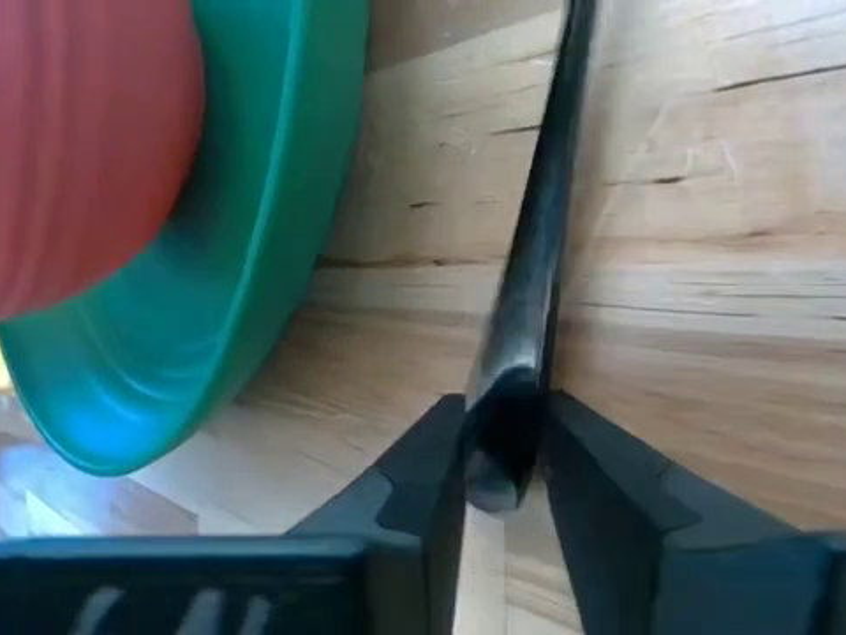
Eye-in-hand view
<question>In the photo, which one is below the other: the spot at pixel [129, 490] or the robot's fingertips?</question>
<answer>The spot at pixel [129, 490].</answer>
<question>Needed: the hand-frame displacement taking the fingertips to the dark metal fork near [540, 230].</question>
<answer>Right: 0.4 cm / up: 3.5 cm / forward: 0.6 cm.</answer>
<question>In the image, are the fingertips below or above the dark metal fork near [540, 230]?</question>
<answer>Below.</answer>
